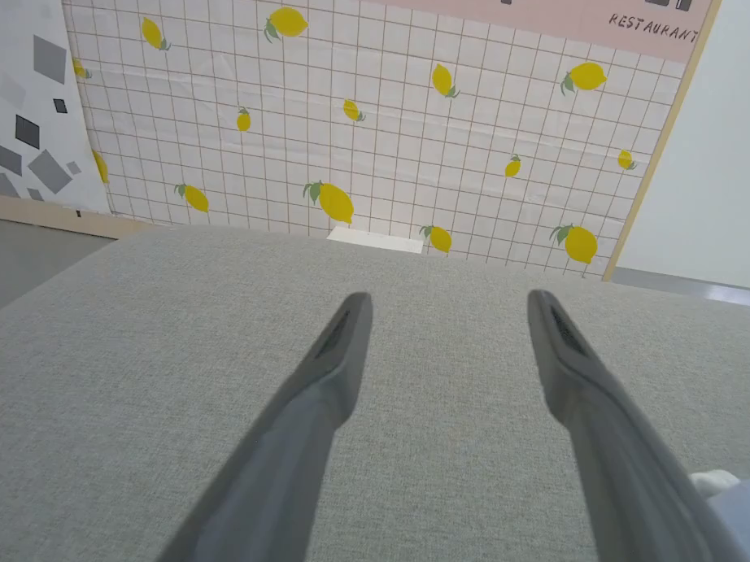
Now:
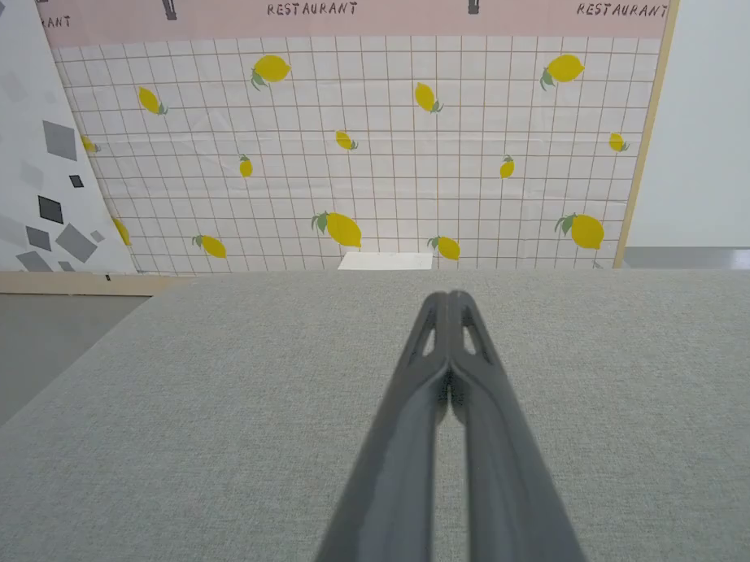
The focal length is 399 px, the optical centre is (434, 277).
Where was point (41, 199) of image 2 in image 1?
[19, 119]
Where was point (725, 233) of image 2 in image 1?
[710, 268]
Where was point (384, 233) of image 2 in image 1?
[377, 213]
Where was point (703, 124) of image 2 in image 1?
[709, 158]
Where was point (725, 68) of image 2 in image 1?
[739, 106]
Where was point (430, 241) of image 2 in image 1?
[423, 229]
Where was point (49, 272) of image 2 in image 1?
[16, 197]
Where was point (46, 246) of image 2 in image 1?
[17, 170]
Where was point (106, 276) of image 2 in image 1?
[77, 211]
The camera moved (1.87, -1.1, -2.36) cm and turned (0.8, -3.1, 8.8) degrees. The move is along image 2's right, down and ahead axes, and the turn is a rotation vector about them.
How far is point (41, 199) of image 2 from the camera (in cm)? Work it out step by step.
Same point in image 1: (19, 119)
Lens distortion: too large to triangulate
Depth by eye ≈ 96.0 cm
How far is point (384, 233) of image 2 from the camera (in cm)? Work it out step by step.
Same point in image 1: (377, 213)
Lens distortion: small
Without the rotation = (377, 213) rotated by (-0.8, 3.1, -8.8) degrees = (390, 227)
Shift in x = 390 − 384 = 6 px, too small to triangulate
Depth by eye ≈ 99.5 cm
